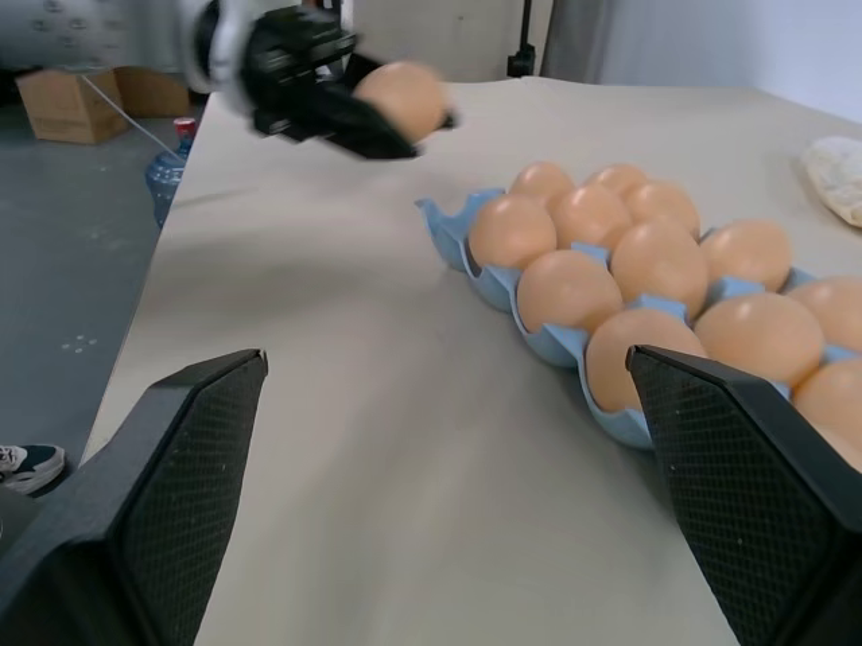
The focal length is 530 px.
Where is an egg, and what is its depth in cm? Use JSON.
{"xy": [567, 290], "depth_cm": 20.5}
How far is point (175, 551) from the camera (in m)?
0.064
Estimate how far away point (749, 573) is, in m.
0.068
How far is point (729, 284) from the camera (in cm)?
23.1
